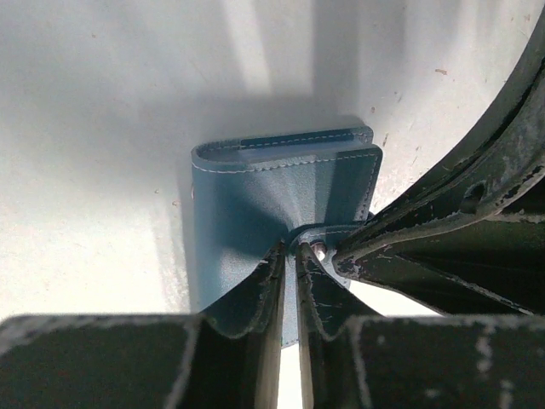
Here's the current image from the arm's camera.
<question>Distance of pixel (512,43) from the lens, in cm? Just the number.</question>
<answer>16.2</answer>
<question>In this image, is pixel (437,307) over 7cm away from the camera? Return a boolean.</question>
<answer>true</answer>
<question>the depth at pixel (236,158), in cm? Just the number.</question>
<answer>12.7</answer>
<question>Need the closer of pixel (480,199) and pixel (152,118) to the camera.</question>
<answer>pixel (480,199)</answer>
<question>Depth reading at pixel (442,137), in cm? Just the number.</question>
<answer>17.6</answer>
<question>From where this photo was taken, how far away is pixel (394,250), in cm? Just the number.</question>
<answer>13.1</answer>
